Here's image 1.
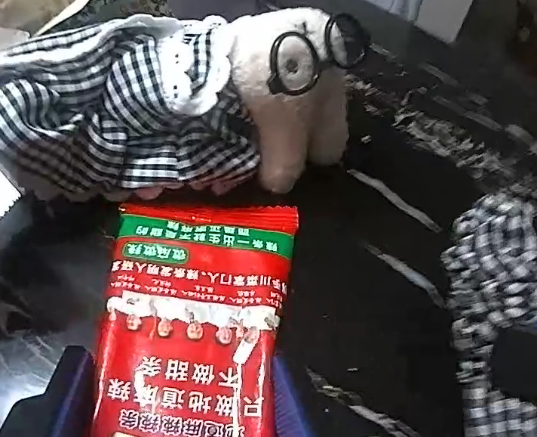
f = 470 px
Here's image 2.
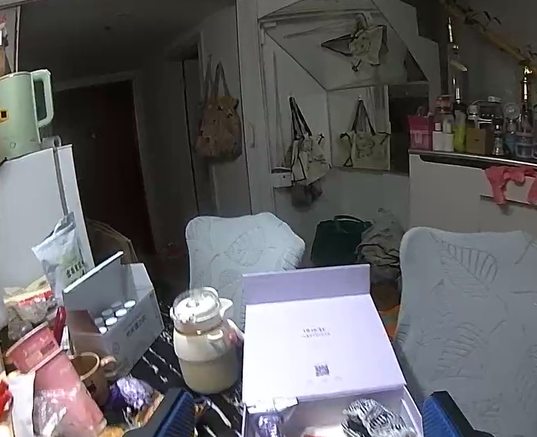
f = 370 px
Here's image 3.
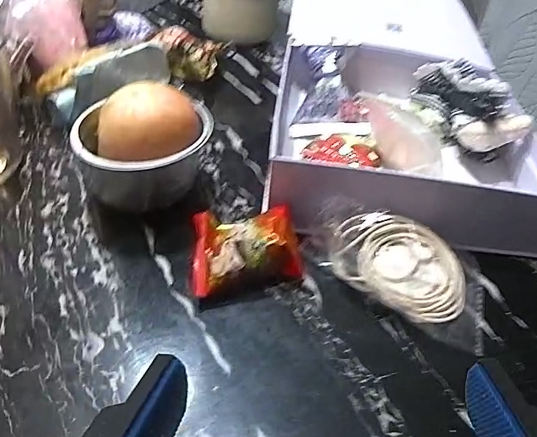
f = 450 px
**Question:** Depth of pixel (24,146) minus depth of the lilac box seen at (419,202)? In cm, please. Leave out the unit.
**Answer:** 8.7

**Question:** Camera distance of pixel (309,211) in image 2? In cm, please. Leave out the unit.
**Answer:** 237.4

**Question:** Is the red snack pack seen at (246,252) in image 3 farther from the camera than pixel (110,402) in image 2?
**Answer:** nope

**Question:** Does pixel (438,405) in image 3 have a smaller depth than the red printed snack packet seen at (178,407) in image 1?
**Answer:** nope

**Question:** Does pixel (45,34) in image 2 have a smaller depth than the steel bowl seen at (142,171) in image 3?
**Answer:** nope

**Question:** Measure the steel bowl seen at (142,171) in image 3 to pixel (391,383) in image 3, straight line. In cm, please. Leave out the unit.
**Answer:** 19.1

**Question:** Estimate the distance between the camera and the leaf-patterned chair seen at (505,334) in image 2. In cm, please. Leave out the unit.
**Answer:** 52.3

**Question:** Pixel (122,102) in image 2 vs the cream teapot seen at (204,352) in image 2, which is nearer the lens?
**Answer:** cream teapot seen at (204,352) in image 2

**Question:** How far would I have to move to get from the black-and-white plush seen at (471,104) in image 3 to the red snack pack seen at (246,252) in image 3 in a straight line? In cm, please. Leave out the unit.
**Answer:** 23.1

